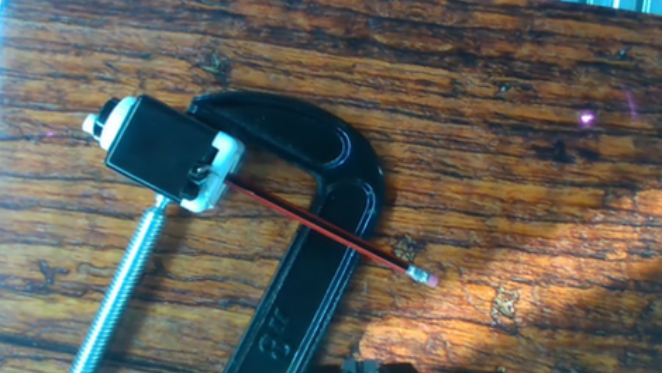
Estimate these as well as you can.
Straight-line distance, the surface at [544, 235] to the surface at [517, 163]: 5.2 centimetres.
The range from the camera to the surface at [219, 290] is 42.2 centimetres.
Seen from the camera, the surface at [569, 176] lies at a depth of 42.1 centimetres.
